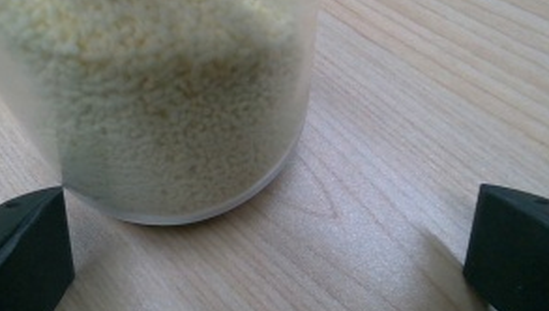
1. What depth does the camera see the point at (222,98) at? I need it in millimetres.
86mm
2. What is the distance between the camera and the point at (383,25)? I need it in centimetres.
17.7cm
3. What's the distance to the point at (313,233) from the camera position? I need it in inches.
5.1in
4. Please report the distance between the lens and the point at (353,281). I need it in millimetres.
124mm
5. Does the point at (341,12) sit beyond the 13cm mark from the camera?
yep
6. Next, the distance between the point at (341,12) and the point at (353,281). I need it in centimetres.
11.4cm
